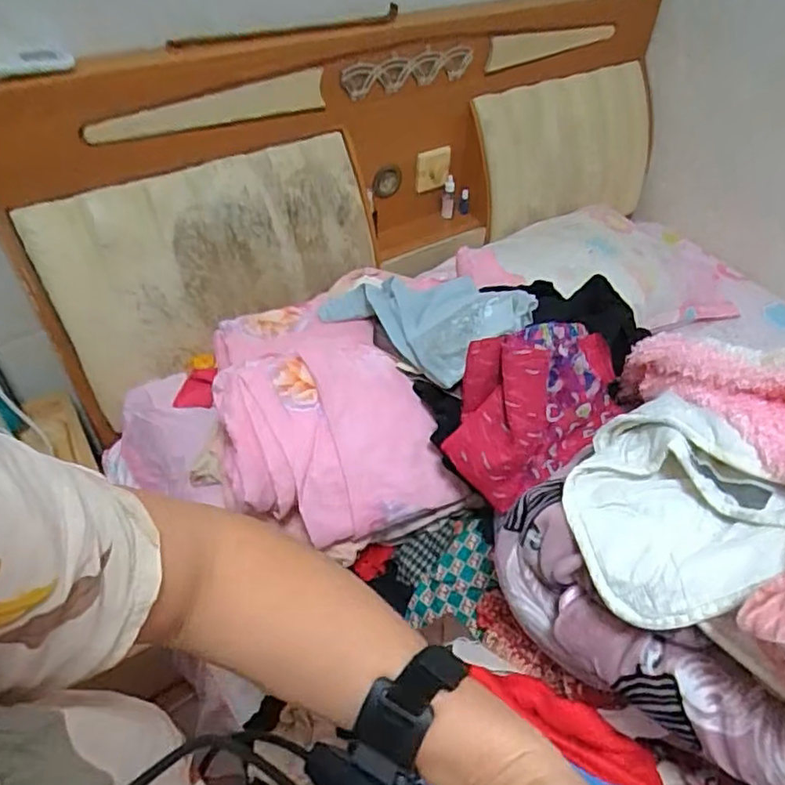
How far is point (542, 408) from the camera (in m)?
0.688
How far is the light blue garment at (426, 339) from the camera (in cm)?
86.6
